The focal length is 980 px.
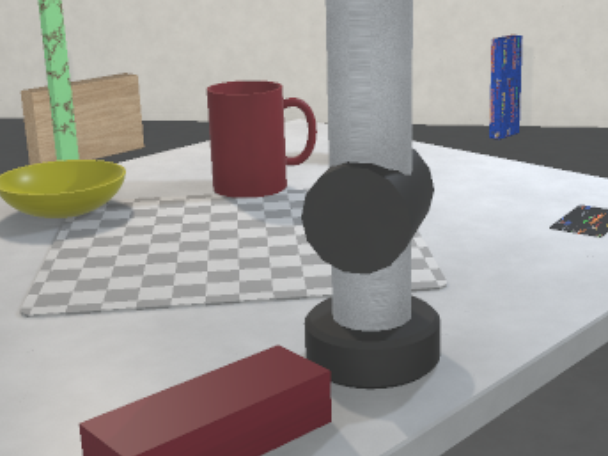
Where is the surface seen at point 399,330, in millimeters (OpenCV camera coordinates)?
(64, 69, 658)

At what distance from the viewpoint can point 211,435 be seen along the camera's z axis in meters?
0.557

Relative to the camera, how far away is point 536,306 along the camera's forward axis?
0.773 meters

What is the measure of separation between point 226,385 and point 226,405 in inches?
0.94

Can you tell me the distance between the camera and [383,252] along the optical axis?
0.625m

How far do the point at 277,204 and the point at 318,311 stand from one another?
0.359 meters

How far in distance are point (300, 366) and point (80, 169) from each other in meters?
0.563

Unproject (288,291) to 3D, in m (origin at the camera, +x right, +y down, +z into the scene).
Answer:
(-0.013, 0.053, 0.815)

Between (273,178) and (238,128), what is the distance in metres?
0.069

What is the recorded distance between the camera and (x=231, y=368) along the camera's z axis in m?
0.617

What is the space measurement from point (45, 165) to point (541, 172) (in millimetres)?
560

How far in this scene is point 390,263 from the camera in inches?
24.65

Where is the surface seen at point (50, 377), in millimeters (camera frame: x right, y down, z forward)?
(-175, 103, 695)

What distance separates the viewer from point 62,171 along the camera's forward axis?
1098 mm

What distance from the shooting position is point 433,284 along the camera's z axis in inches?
32.15

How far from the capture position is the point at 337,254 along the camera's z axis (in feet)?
2.086

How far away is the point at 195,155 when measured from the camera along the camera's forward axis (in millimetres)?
1261
